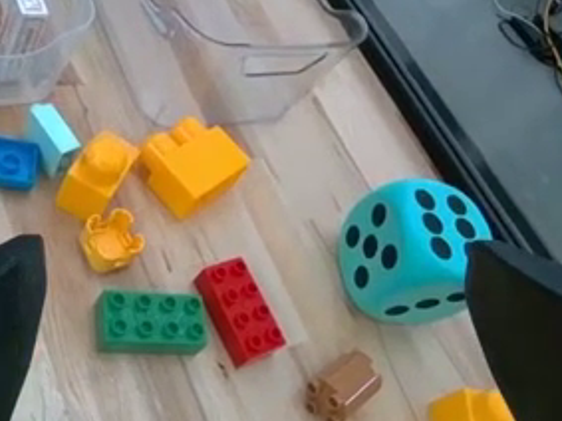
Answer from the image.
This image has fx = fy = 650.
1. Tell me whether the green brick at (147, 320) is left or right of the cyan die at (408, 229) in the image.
left
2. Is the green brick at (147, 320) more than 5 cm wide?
Nope
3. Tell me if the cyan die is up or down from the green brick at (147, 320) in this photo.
up
